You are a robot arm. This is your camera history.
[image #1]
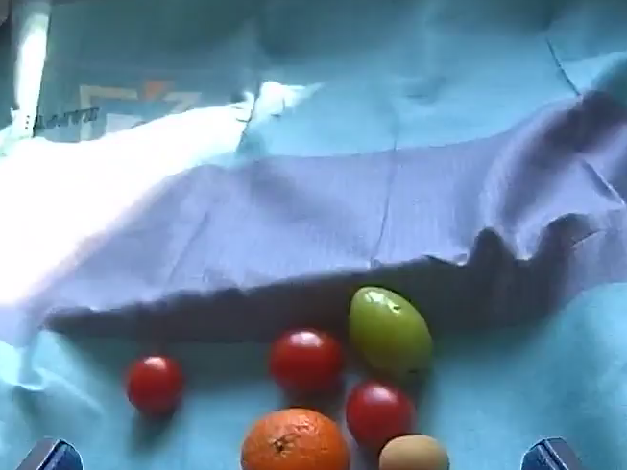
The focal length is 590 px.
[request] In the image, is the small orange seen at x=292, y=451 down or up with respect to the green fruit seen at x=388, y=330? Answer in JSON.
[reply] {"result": "down"}
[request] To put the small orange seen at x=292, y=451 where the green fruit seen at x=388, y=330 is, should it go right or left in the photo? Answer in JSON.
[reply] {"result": "right"}
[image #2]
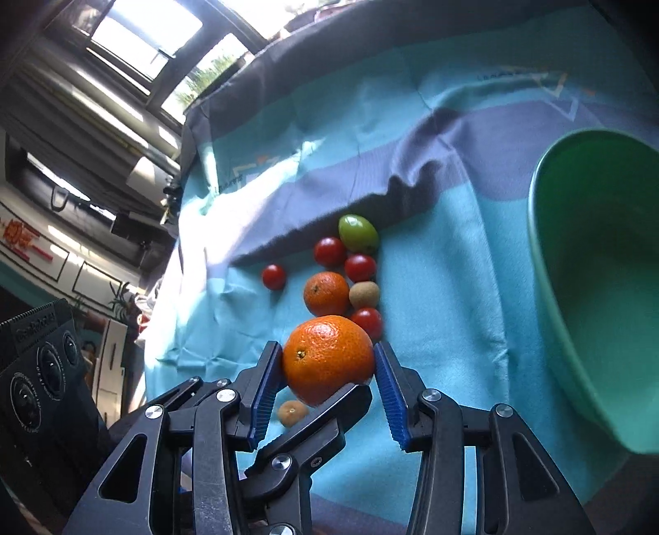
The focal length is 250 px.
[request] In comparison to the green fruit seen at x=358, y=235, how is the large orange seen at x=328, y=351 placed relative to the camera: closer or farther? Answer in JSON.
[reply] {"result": "closer"}
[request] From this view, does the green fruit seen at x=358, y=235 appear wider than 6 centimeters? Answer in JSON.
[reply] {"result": false}
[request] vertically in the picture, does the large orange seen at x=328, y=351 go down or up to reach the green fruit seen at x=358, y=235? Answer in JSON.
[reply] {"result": "up"}
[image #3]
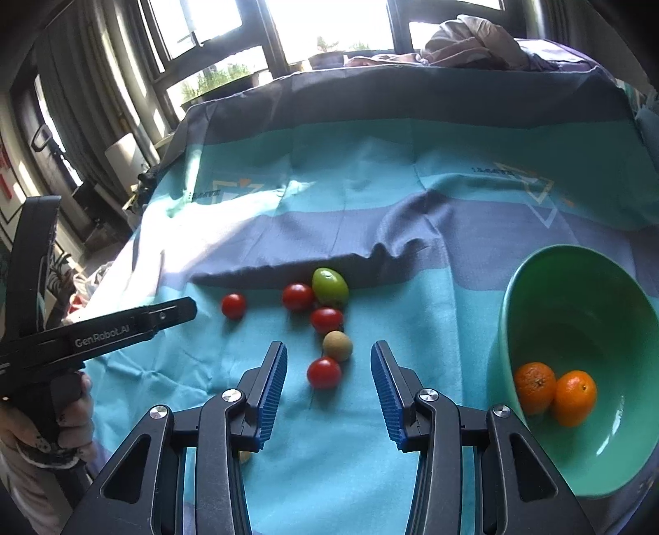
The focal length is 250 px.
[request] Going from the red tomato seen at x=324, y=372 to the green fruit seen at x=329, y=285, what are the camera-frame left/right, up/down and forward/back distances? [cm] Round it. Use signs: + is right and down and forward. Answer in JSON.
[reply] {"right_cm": 0, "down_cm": -7, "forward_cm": 5}
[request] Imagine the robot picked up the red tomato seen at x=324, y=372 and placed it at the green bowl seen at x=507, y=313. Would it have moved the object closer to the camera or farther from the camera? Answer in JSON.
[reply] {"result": "closer"}
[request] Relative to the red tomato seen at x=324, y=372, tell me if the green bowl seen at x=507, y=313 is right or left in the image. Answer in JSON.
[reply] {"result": "right"}
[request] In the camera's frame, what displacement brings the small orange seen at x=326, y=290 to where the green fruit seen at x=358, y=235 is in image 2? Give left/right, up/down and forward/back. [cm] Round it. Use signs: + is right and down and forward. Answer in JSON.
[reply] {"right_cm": 3, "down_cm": -5, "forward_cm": 2}
